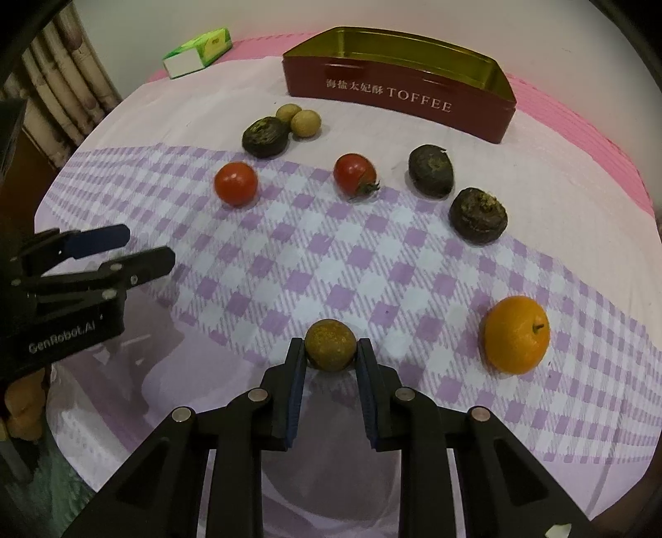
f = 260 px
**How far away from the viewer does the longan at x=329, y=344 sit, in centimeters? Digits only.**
10.6

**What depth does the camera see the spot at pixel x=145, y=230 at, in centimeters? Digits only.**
17.0

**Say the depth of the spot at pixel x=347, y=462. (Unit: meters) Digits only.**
0.107

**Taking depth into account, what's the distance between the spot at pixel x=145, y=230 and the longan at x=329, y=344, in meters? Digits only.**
0.181

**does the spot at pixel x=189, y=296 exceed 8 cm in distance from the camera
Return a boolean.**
true

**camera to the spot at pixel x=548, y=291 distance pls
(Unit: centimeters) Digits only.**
12.9

